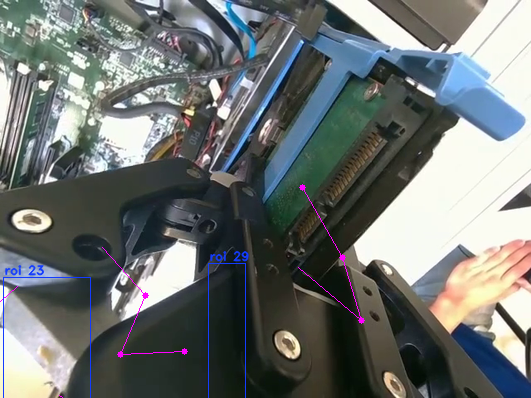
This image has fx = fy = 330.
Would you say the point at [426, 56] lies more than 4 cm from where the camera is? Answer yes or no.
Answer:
yes
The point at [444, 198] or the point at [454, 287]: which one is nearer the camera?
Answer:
point at [444, 198]
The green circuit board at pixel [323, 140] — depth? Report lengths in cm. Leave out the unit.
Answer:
11.0
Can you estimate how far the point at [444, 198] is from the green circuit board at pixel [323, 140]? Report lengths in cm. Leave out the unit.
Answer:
36.5
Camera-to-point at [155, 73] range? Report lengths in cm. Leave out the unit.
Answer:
32.0
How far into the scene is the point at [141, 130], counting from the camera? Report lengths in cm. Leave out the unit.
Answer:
34.6
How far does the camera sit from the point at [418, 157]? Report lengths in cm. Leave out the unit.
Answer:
8.8
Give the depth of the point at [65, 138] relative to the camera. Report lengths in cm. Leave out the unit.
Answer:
35.3
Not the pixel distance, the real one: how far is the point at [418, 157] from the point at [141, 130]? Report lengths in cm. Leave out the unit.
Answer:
31.5
